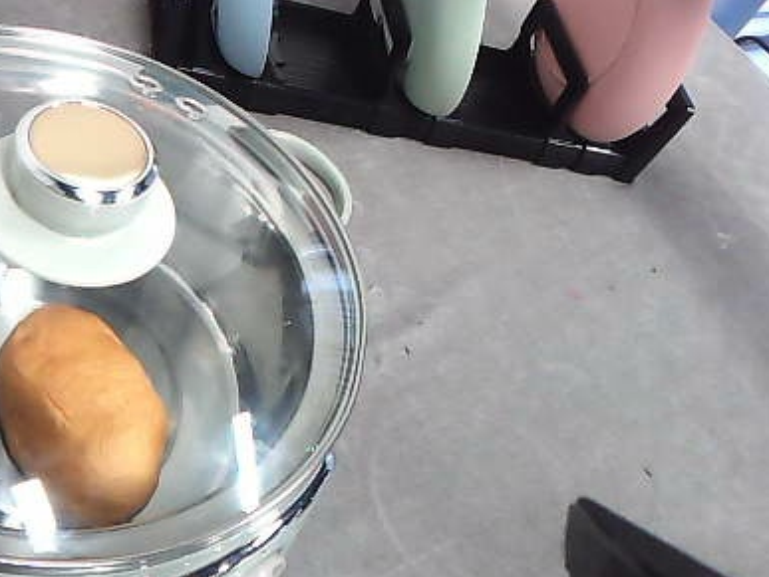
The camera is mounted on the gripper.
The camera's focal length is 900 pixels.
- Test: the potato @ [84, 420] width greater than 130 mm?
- no
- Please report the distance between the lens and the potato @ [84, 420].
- 339 mm
